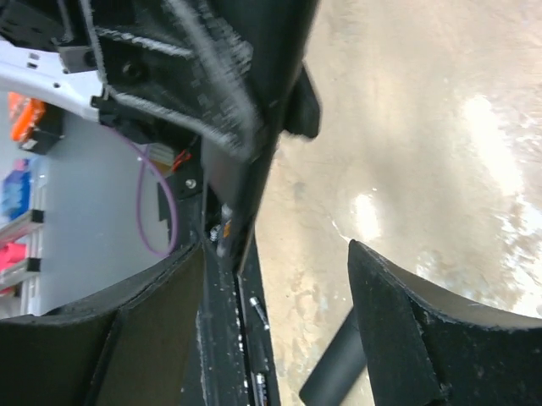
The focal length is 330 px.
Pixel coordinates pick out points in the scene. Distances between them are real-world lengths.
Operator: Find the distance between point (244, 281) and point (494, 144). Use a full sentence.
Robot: Point (244, 281) and point (494, 144) sit about 29.8 centimetres from each other.
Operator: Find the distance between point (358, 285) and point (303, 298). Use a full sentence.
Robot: Point (358, 285) and point (303, 298) sit about 24.3 centimetres from each other.
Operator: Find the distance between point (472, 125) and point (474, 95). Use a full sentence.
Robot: Point (472, 125) and point (474, 95) sit about 3.0 centimetres from each other.
